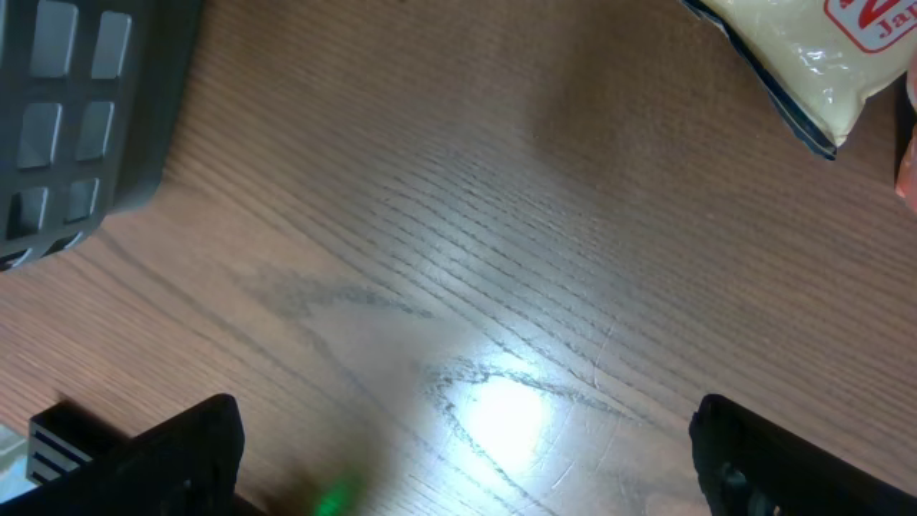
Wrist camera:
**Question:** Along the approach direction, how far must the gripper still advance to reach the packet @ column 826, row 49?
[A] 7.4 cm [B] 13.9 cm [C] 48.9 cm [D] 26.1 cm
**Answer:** A

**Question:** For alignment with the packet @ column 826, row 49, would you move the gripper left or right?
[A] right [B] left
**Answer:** A

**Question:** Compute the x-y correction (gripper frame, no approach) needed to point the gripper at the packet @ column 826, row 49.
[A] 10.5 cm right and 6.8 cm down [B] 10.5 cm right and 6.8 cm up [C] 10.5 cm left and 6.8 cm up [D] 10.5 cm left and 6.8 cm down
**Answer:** B

